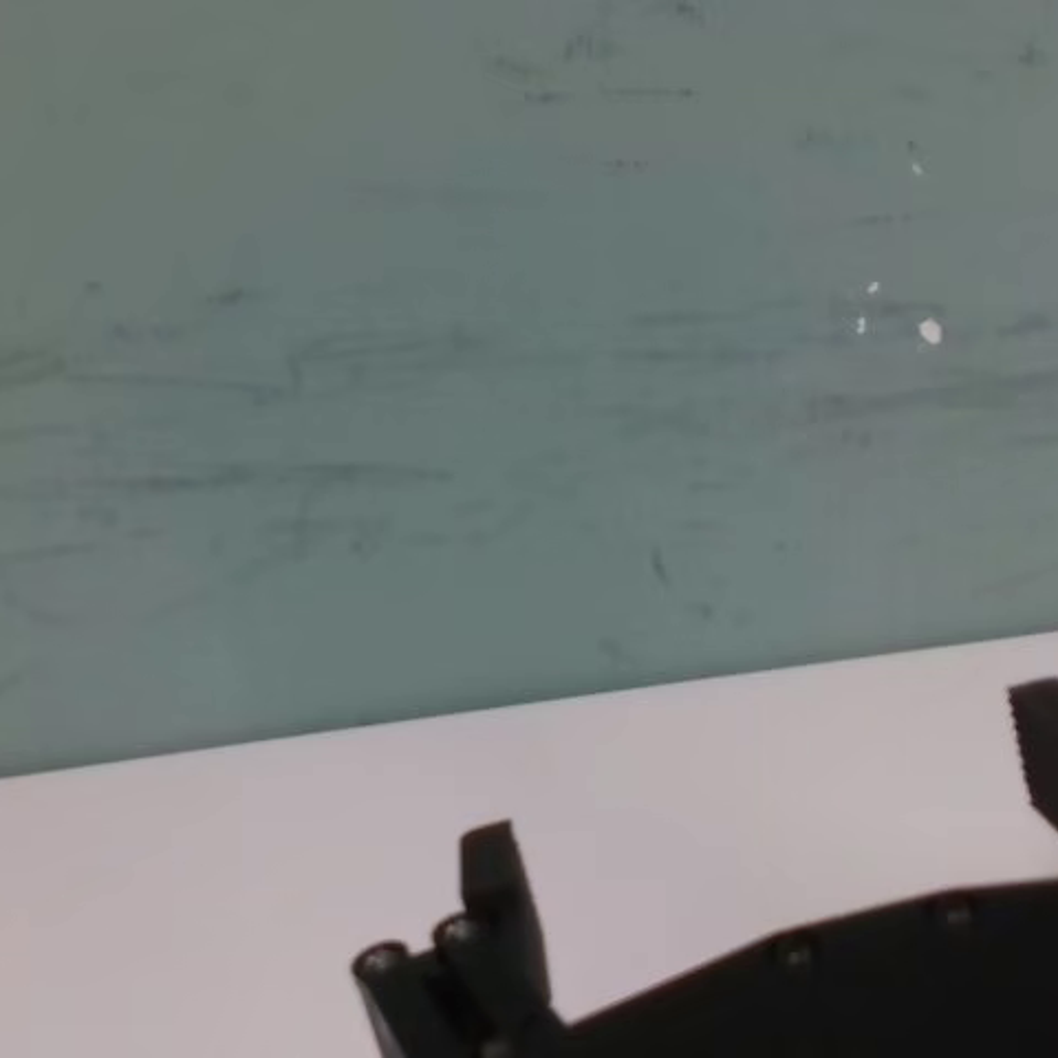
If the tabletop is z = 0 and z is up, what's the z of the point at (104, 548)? About 3.1 inches
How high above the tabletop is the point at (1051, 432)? About 3.1 inches
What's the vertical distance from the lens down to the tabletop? About 7.9 inches
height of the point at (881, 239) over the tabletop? About 6.2 inches
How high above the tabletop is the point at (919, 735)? About 0.0 inches
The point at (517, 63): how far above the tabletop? About 8.9 inches
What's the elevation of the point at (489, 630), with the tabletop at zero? About 1.2 inches
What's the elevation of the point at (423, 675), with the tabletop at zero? About 0.6 inches
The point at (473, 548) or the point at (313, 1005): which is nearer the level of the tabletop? The point at (313, 1005)
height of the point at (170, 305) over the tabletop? About 6.3 inches
